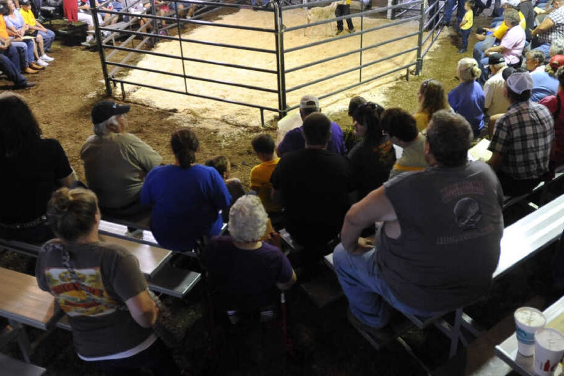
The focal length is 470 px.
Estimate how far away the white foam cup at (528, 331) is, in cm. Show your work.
Opposite edges: (526, 306), (531, 356)
Real size: about 22.2 cm
Size in the image = sqrt((531 - 526)^2 + (356 - 306)^2) = 50 px
Depth = focal length * real size / size in the image = 470 * 22.2 / 50 = 208.7 cm
